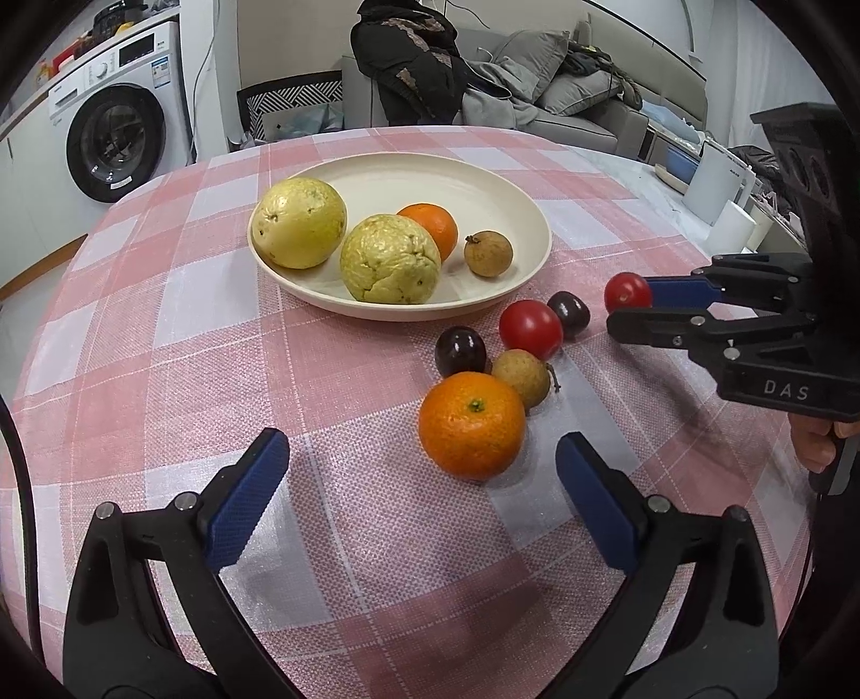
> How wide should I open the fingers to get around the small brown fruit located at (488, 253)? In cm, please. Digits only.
3.2
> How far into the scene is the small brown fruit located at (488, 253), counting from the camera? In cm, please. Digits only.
20.4
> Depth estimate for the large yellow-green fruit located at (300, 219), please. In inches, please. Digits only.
6.9
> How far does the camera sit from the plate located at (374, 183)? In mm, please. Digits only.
301
